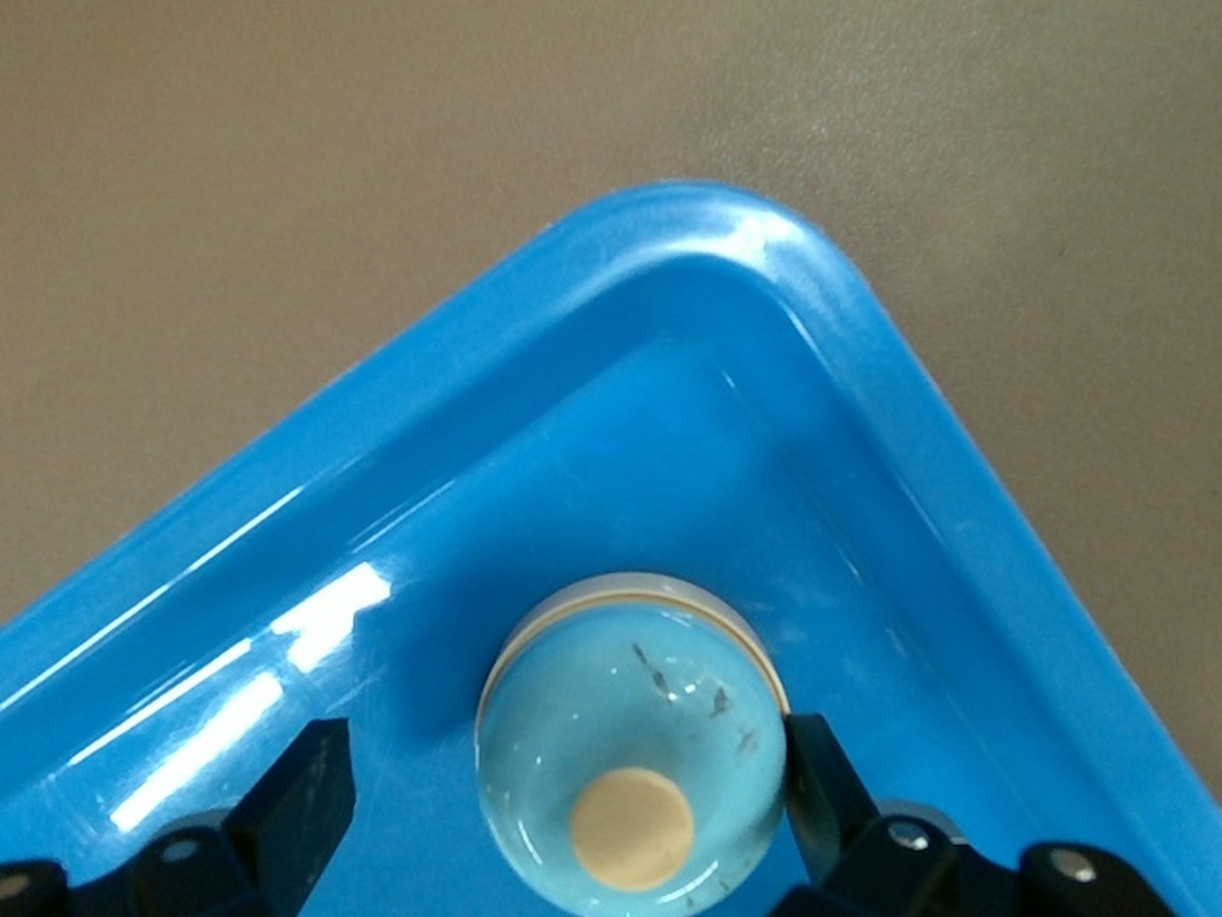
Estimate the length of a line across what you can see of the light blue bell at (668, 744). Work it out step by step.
Real size ≈ 5.4 cm
Endpoints: (474, 744), (785, 744)
Size in the image = 785 - 474 = 311 px
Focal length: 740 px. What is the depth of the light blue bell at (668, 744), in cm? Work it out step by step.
Depth = focal length × real size / size in the image = 740 × 5.4 / 311 = 12.8 cm
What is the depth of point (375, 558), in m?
0.159
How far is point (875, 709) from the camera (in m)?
0.158
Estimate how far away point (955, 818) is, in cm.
15.8
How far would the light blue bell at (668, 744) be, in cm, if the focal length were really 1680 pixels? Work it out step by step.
Depth = focal length × real size / size in the image = 1680 × 5.4 / 311 = 29.2 cm
